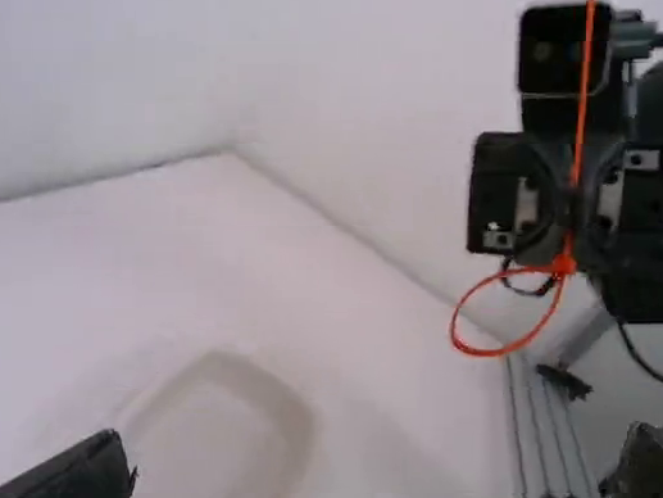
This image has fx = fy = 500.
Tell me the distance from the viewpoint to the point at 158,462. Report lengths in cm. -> Approx. 38.6cm
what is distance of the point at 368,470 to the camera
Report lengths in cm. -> Approx. 50.1cm
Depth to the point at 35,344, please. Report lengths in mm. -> Approx. 422mm
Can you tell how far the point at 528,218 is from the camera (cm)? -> Approx. 25.5cm
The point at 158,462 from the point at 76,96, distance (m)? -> Approx. 0.406m
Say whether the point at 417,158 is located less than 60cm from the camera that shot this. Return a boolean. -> False
